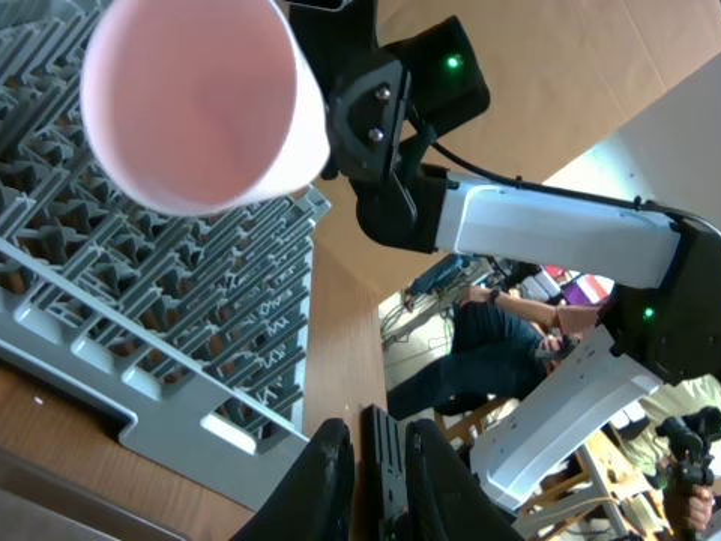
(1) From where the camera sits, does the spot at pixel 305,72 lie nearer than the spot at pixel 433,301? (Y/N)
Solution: Y
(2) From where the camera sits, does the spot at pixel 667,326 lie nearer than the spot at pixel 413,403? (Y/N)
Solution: Y
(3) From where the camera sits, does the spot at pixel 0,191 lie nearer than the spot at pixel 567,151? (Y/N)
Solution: Y
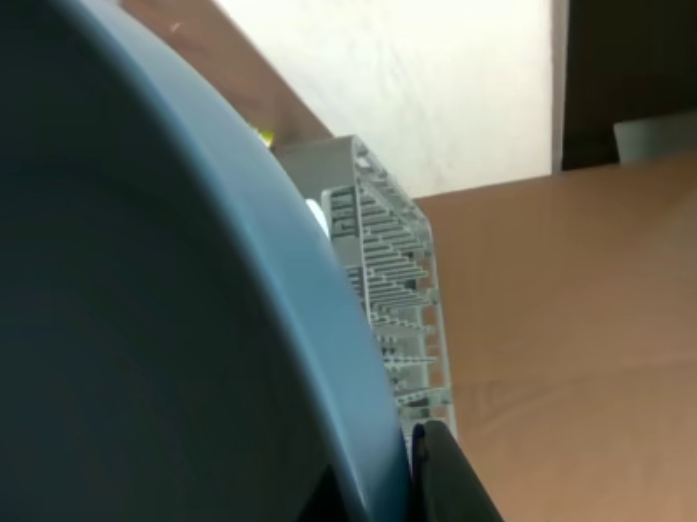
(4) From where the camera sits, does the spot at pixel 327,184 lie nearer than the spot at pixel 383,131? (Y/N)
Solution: Y
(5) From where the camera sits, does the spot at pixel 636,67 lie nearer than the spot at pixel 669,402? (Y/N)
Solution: Y
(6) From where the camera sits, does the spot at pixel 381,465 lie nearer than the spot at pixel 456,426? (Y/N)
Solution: Y
